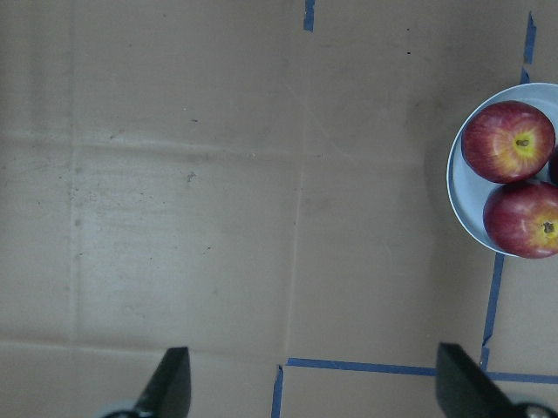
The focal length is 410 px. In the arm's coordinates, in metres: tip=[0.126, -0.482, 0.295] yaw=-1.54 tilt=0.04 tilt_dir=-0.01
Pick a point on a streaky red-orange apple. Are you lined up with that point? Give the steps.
Streaky red-orange apple: at (508, 139)
Spot straight below the gripper: (293, 246)
Gap right in the image ≈ 0.196 m
Gap up in the image ≈ 0.104 m
Image right, in the arm's axes = (cos(yaw), sin(yaw)) = (cos(-1.54), sin(-1.54)) = (0.031, -1.000)
Image up, in the arm's axes = (-sin(yaw), cos(yaw)) = (1.000, 0.031)
Move = gap right × image right + gap up × image up = 0.196 × (0.031, -1.000) + 0.104 × (1.000, 0.031) = (0.110, -0.193) m
Target = tip + move = (0.126, -0.482) + (0.110, -0.193) = (0.236, -0.675) m
Distance to move = √(0.110² + (-0.193)²) = 0.222 m
Lined up (within 0.02 m)? 0.222 ≥ 0.02, so no
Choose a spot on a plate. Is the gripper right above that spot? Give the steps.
Plate: at (469, 191)
Spot straight below the gripper: (293, 246)
Gap right in the image ≈ 0.190 m
Gap up in the image ≈ 0.056 m
Image right, in the arm's axes = (cos(yaw), sin(yaw)) = (cos(-1.54), sin(-1.54)) = (0.031, -1.000)
Image up, in the arm's axes = (-sin(yaw), cos(yaw)) = (1.000, 0.031)
Move = gap right × image right + gap up × image up = 0.190 × (0.031, -1.000) + 0.056 × (1.000, 0.031) = (0.062, -0.188) m
Target = tip + move = (0.126, -0.482) + (0.062, -0.188) = (0.188, -0.670) m
Distance to move = √(0.062² + (-0.188)²) = 0.198 m
Lined up (within 0.02 m)? 0.198 ≥ 0.02, so no
